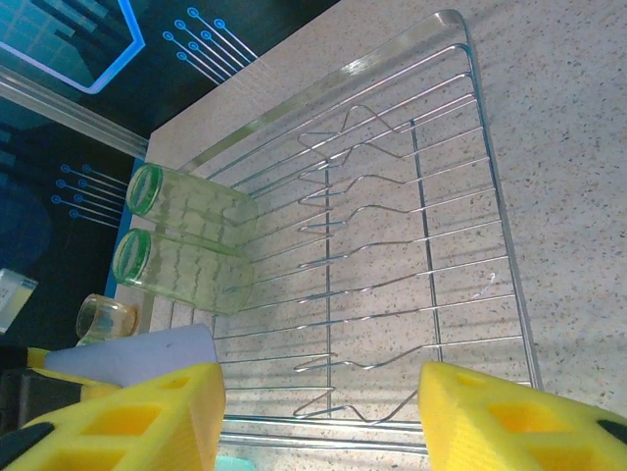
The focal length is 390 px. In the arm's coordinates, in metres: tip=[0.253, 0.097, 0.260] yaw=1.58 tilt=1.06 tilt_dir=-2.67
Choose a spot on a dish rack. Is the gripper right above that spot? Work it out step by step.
Dish rack: pixel (382, 249)
Going straight down, the gripper lands at: (541, 403)
Error right in the picture: about -0.113 m
Error up in the picture: about 0.149 m
Picture right, in the arm's axes = (cos(yaw), sin(yaw)) = (cos(1.58), sin(1.58)) = (-0.009, 1.000)
Picture up, in the arm's axes = (-sin(yaw), cos(yaw)) = (-1.000, -0.009)
Move = error right * picture right + error up * picture up = -0.113 * (-0.009, 1.000) + 0.149 * (-1.000, -0.009) = (-0.148, -0.114) m
Goal = tip + move = (0.253, 0.097) + (-0.148, -0.114) = (0.105, -0.017) m
Length of the move = sqrt((-0.148)^2 + (-0.114)^2) = 0.187 m
Lined up (within 0.02 m)? 0.187 >= 0.02, so no
